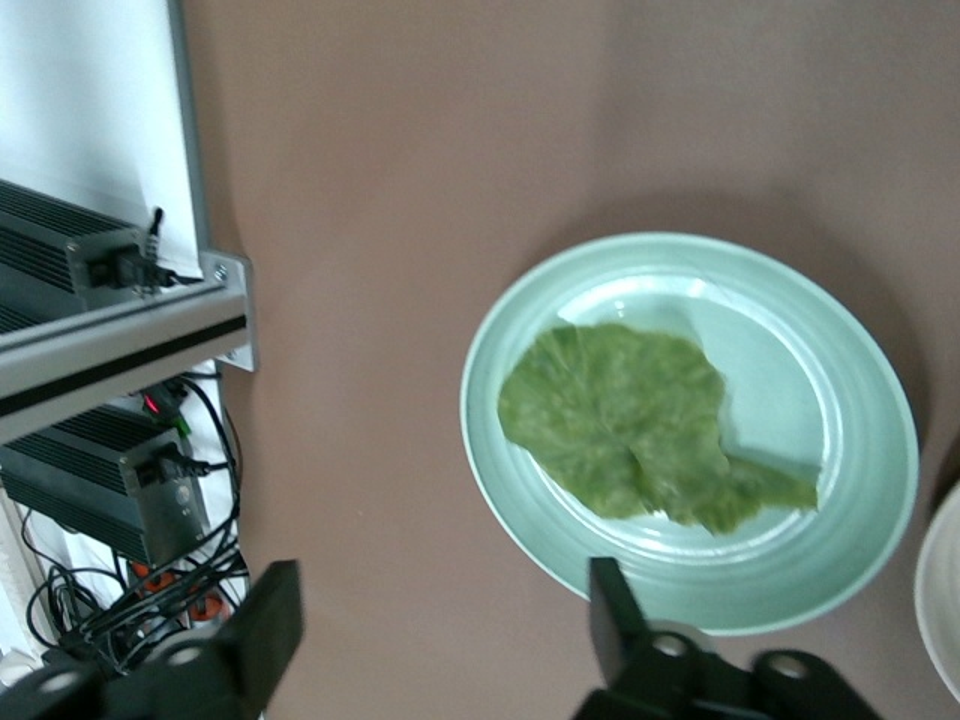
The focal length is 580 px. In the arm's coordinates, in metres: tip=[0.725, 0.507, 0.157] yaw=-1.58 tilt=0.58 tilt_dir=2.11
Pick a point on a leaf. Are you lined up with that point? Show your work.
Leaf: at (611, 405)
Where the gripper would land: (599, 386)
Offset right in the picture ≈ 0.007 m
Offset up in the picture ≈ -0.008 m
Picture right, in the arm's axes = (cos(yaw), sin(yaw)) = (cos(-1.58), sin(-1.58)) = (-0.009, -1.000)
Picture up, in the arm's axes = (-sin(yaw), cos(yaw)) = (1.000, -0.009)
Move = offset right * picture right + offset up * picture up = 0.007 * (-0.009, -1.000) + (-0.008) * (1.000, -0.009) = (-0.008, -0.007) m
Goal = tip + move = (0.725, 0.507) + (-0.008, -0.007) = (0.717, 0.500) m
Length of the move = sqrt((-0.008)^2 + (-0.007)^2) = 0.011 m
Lined up (within 0.02 m)? 0.011 < 0.02, so yes
